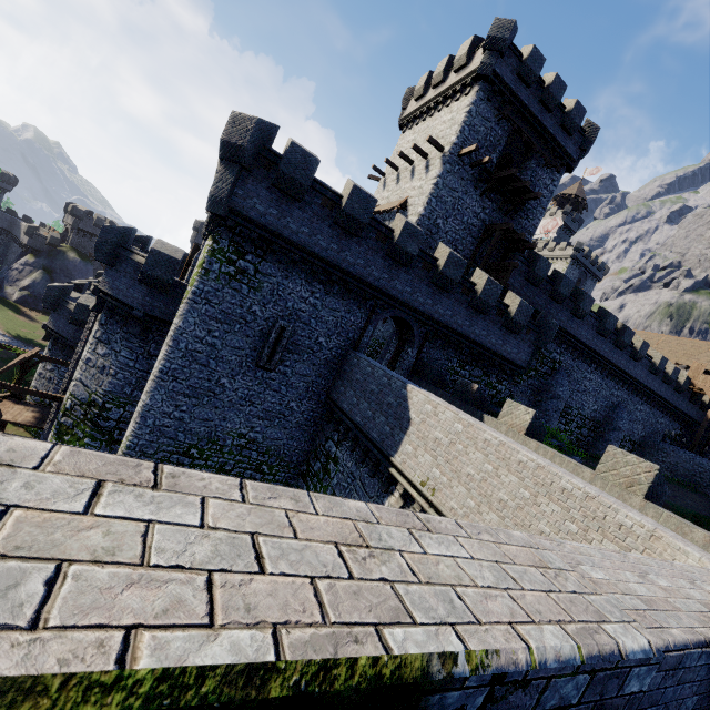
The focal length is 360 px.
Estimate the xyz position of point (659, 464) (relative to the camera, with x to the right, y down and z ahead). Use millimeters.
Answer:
(30801, 11052, 35906)

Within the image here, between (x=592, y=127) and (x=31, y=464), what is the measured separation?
35662 millimetres

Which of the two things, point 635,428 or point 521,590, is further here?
point 635,428

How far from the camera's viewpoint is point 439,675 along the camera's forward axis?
1198 mm

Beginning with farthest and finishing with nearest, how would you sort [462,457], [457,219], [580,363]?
[580,363] → [457,219] → [462,457]

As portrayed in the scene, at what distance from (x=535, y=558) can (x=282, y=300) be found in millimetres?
15157

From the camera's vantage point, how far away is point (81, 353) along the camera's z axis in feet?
67.3

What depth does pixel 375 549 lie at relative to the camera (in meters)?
1.67

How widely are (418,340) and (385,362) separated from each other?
9.15 ft

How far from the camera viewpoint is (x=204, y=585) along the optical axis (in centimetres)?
108

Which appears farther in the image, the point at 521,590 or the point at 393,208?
the point at 393,208

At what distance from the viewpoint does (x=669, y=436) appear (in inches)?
1576

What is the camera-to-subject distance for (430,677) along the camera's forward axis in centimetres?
118

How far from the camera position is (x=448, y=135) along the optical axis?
23.6 metres

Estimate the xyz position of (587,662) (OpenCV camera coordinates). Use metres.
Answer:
(1.07, 1.42, 1.63)

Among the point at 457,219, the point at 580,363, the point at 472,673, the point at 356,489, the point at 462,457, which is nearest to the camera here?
the point at 472,673

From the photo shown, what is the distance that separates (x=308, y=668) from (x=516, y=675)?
3.09 ft

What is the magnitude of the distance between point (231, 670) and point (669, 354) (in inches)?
2704

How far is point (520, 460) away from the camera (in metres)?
8.39

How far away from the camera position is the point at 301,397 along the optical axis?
17.9m

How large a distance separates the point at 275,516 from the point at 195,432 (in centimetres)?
1642

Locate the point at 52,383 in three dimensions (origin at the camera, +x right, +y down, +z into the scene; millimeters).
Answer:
(-23405, 2190, 27484)

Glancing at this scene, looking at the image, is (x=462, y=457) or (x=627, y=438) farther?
(x=627, y=438)
